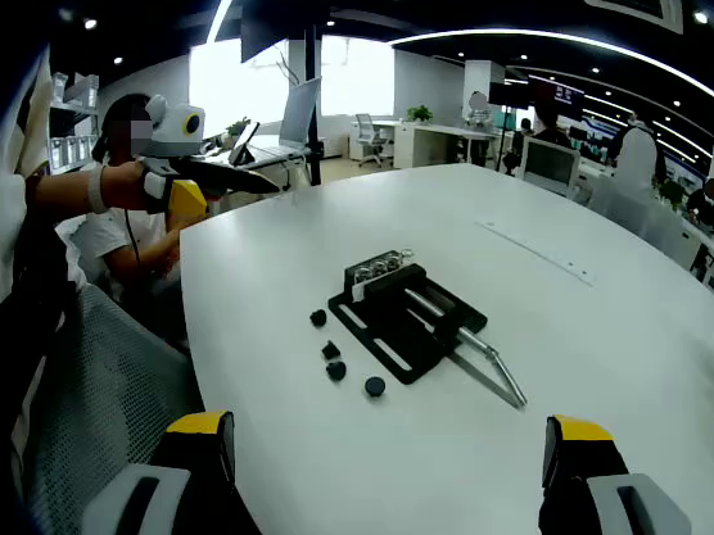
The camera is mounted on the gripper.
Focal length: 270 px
- Compute the depth of the spot at (281, 84) in camera coordinates. Round it.
- About 3.60 m from the camera.
- What's the distance to the spot at (333, 326) from the camera position? Round it.
- 0.31 m.
- How far from the camera would you say the vise seen at (403, 316) is? Round it.
- It's roughly 0.29 m from the lens.
- distance from camera to the spot at (579, 397)? Round it.
- Its depth is about 0.19 m.
- How far off is the spot at (243, 249) from whoever took this picture? Round it.
- The camera is 0.49 m from the spot at (243, 249).
